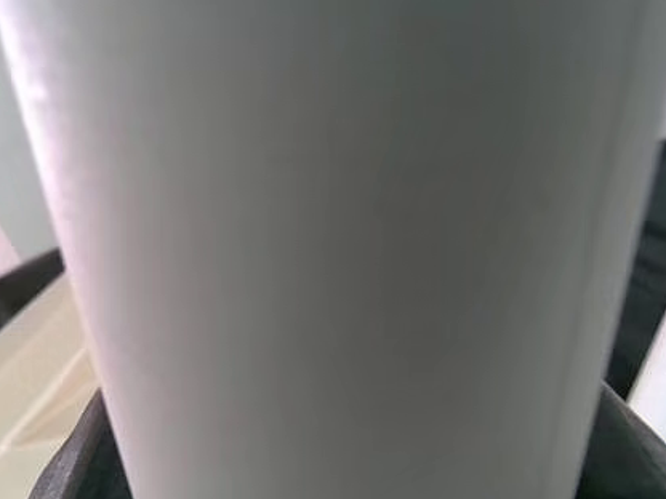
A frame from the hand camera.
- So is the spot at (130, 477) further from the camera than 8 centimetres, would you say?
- nope
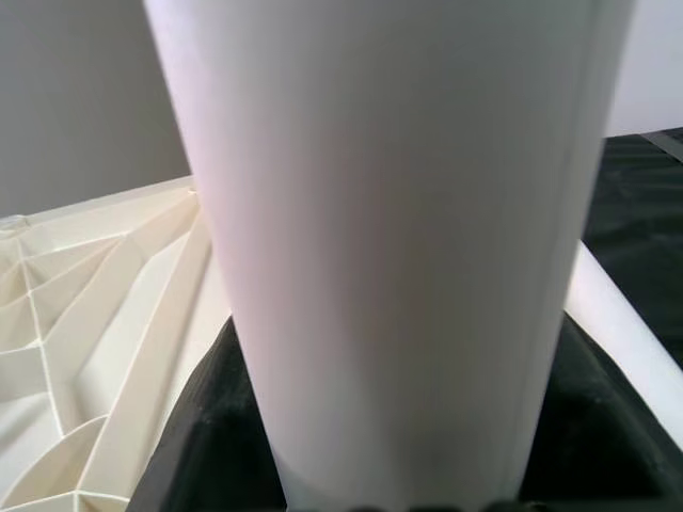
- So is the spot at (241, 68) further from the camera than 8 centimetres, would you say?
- nope
